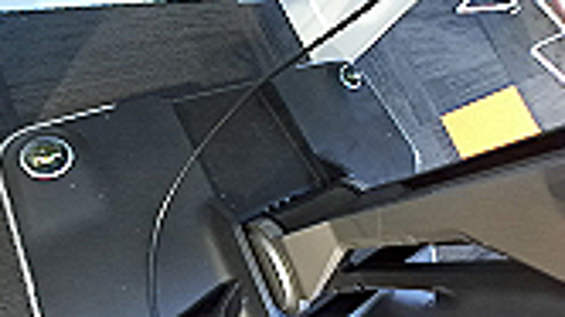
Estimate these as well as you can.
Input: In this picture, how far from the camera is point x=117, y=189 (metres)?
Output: That's 0.39 metres.
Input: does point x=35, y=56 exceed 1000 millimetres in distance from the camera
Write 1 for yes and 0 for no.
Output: 0
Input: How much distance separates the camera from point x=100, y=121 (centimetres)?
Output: It's roughly 42 centimetres from the lens.
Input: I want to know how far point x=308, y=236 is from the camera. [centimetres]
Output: 31 centimetres or so.
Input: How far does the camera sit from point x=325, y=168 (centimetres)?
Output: Maybe 54 centimetres.
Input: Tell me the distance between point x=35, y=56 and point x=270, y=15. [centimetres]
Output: About 64 centimetres, straight-line.
